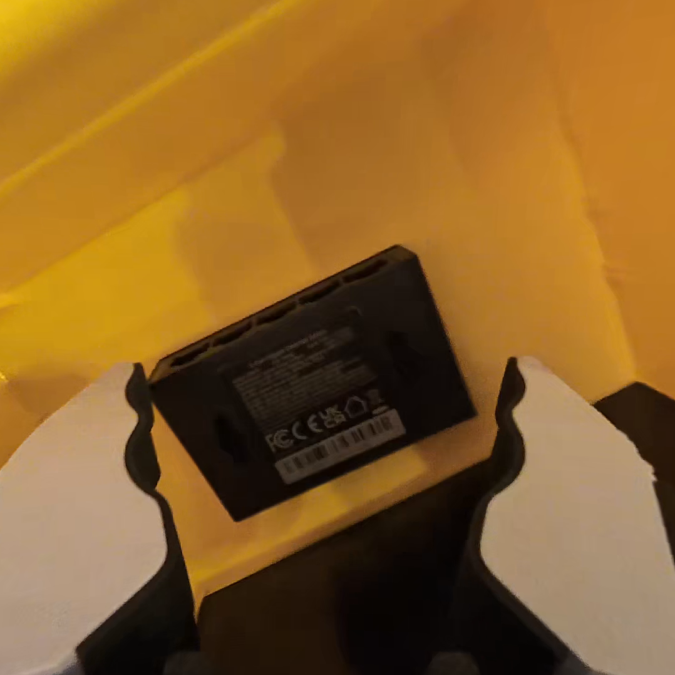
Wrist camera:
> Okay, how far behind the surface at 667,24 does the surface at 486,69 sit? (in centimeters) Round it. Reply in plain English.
Just about 4 cm.
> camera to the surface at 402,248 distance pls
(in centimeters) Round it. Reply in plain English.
Roughly 15 cm.
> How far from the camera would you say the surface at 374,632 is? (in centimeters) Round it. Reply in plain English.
About 14 cm.
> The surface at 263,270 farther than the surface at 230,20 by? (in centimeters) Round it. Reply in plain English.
9 cm behind.
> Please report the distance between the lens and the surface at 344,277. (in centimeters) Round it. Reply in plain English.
15 cm from the camera.
